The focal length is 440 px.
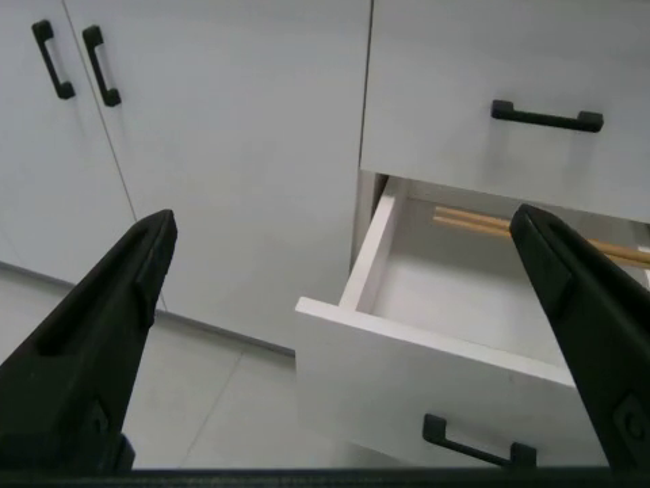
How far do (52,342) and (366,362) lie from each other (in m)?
0.349

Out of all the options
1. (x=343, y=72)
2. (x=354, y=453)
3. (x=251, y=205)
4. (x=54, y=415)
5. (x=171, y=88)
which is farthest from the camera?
(x=354, y=453)

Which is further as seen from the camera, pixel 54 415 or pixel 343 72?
pixel 343 72

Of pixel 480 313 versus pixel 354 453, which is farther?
pixel 354 453

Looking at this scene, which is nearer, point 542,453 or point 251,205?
point 542,453

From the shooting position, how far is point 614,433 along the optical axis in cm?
8.8

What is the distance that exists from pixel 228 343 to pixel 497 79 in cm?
73.0

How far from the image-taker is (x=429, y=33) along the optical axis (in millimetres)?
436

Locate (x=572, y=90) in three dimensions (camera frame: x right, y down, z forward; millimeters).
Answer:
(237, -147, 431)

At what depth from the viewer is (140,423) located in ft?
2.703

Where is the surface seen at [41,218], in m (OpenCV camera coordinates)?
(-0.529, -0.047, 0.816)

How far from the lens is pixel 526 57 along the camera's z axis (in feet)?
1.395

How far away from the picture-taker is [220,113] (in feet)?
1.842

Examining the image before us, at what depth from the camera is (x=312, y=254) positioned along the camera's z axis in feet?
2.173

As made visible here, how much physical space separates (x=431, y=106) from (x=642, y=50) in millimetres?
186

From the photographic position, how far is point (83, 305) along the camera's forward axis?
0.293 feet

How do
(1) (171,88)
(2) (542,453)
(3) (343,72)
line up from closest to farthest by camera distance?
(2) (542,453) → (3) (343,72) → (1) (171,88)

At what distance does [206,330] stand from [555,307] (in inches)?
36.47

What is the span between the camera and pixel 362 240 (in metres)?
0.624

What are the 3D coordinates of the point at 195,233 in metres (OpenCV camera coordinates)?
(-0.208, -0.016, 0.713)

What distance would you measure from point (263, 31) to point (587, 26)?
1.021ft

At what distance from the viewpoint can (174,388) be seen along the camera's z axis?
0.874 m

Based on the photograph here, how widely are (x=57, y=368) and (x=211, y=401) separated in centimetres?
85.0
